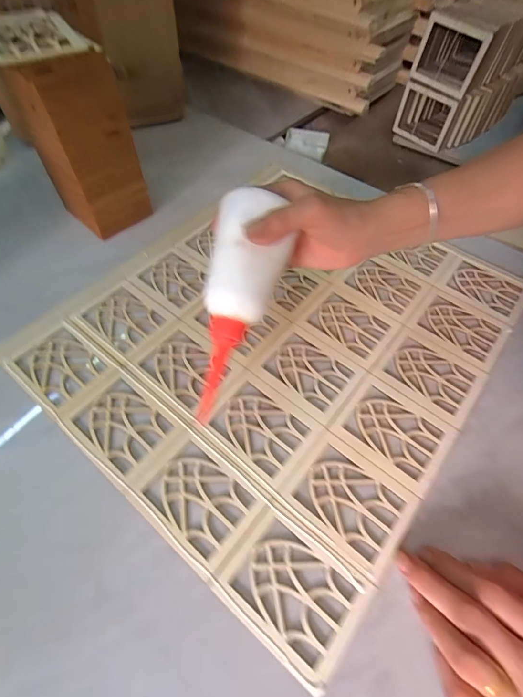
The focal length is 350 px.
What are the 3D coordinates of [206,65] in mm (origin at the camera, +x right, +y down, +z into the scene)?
(-110, -568, 719)

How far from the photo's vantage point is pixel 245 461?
0.912ft

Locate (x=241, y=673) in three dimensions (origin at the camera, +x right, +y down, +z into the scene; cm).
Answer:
(-1.2, 19.9, 21.3)

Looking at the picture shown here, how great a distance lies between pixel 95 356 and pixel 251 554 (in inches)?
8.54

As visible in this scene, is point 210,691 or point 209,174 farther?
point 209,174

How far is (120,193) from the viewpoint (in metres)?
0.402

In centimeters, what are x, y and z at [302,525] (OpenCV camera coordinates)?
(3.0, 12.9, 25.4)

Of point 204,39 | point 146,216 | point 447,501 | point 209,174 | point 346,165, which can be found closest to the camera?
point 447,501

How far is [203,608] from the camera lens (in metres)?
0.228

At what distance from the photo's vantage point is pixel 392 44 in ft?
1.950

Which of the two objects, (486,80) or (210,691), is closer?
(210,691)

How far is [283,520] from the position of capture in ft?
0.837

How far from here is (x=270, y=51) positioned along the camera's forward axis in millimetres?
647

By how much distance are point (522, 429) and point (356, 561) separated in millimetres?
189

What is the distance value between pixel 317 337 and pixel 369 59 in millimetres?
495

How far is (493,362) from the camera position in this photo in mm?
338

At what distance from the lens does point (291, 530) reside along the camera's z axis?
25.2cm

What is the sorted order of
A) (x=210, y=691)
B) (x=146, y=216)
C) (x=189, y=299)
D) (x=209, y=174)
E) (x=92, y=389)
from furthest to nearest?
(x=209, y=174) → (x=146, y=216) → (x=189, y=299) → (x=92, y=389) → (x=210, y=691)

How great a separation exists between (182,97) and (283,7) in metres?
0.209

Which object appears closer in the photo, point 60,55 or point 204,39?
point 60,55

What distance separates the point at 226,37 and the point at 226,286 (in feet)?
2.303

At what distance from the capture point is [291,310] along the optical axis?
36.5 centimetres

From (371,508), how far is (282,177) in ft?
1.444
